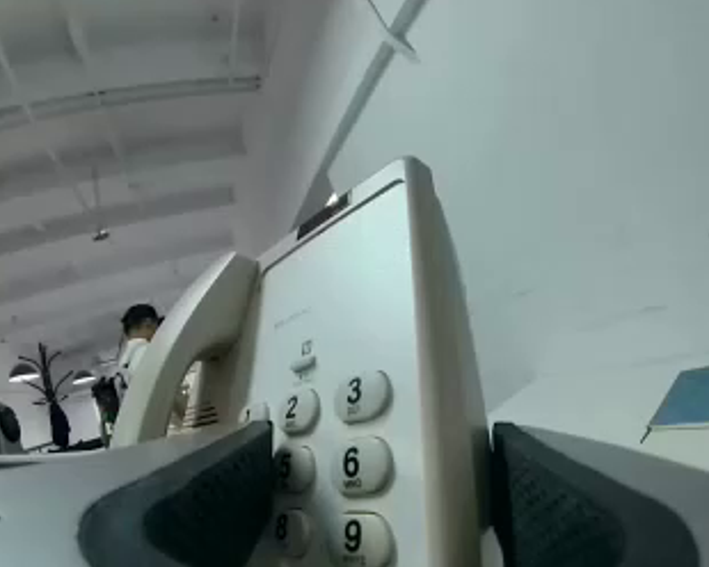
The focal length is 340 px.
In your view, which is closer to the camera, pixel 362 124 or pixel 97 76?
pixel 362 124

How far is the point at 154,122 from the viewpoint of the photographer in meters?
2.895

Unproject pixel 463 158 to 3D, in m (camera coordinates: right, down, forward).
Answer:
(0.372, -0.428, 1.105)

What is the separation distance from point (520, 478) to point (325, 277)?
0.083 m

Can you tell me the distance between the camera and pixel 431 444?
76 millimetres

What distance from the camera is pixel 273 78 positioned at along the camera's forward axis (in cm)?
241.3

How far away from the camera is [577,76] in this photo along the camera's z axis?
26.51 inches

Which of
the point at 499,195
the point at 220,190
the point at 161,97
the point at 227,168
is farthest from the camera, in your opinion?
the point at 220,190

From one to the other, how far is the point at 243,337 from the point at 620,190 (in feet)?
2.937

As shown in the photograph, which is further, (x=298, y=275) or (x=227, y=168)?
(x=227, y=168)

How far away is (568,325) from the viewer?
903 millimetres

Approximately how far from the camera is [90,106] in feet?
6.817

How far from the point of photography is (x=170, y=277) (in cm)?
543.2

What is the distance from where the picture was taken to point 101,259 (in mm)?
4290

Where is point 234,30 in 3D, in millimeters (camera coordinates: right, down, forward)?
(-816, -1641, 1889)

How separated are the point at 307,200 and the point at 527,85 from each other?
1.815 meters

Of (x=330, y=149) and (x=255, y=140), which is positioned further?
(x=255, y=140)

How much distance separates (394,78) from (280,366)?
1.488m

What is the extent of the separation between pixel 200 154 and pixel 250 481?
3999mm

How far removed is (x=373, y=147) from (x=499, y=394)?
1.228 metres

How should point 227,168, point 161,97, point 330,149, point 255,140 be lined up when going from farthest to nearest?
point 227,168
point 255,140
point 161,97
point 330,149

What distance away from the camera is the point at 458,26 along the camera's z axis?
3.057 ft

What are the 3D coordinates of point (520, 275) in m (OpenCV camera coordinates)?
(0.524, -0.021, 1.022)
